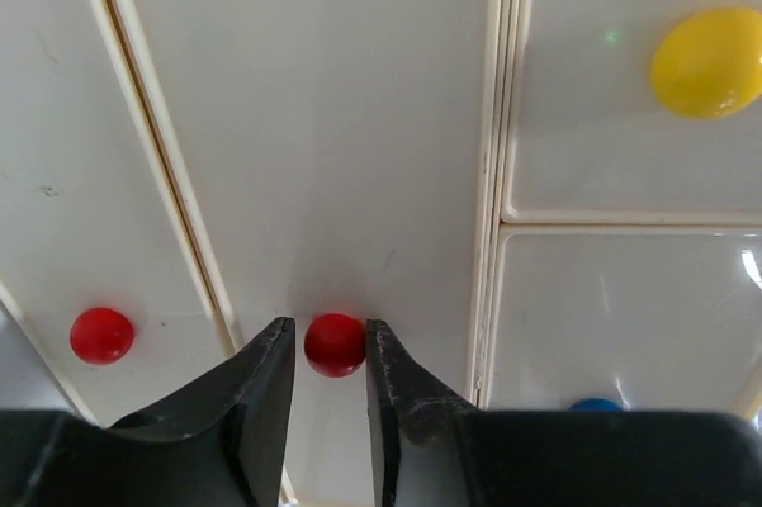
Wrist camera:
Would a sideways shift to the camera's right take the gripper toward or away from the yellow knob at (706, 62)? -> toward
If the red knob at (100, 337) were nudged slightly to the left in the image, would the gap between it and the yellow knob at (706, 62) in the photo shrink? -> no
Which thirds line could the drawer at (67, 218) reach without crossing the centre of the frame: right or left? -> left
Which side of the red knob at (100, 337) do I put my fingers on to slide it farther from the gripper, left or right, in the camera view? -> right
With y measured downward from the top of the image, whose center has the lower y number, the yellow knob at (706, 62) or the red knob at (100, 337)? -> the yellow knob
